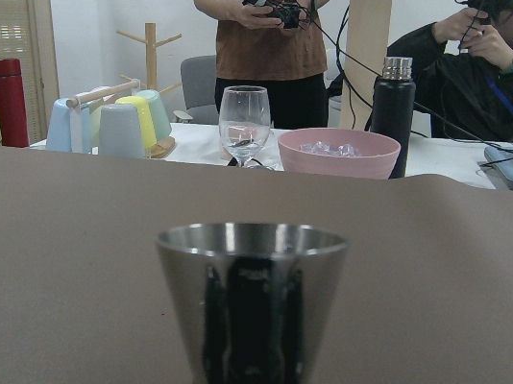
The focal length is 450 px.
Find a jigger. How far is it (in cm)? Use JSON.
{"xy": [252, 287], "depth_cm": 15.3}
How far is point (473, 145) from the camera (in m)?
1.092
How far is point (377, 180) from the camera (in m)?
0.536
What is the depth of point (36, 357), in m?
0.255
